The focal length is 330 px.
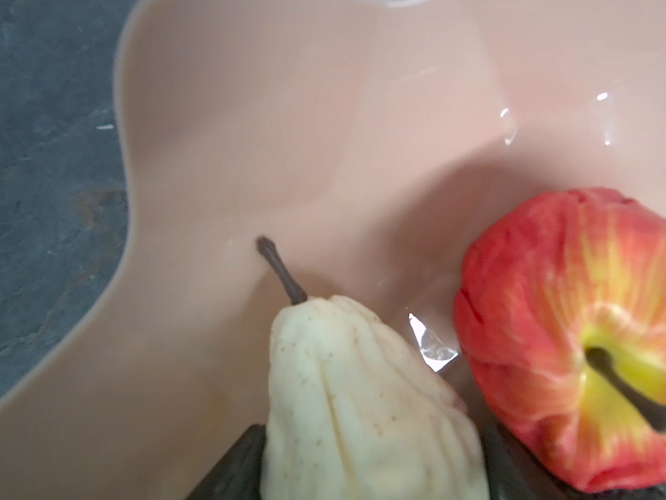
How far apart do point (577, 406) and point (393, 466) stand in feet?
0.138

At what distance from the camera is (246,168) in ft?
0.264

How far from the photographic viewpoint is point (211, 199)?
0.081 meters

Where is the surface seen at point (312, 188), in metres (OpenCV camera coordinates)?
(-0.005, -0.016, 0.094)

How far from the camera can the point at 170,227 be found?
0.260 feet

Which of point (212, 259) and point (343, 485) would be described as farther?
point (212, 259)

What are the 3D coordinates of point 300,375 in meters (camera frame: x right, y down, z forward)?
(-0.007, 0.028, 0.078)

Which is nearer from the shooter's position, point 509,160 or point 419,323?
point 509,160

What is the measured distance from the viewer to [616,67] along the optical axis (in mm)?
80

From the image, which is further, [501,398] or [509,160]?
[509,160]

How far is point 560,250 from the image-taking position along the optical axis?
6.7cm

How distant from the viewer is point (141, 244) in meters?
0.078

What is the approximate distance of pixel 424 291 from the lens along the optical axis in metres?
0.123

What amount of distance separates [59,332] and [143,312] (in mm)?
77

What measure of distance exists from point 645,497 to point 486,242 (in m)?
0.080

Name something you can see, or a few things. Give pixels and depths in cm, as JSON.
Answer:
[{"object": "apple", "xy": [608, 341], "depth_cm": 6.2}, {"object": "pear", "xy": [341, 370], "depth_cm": 7.6}]

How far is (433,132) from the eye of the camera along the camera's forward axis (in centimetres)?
9.4
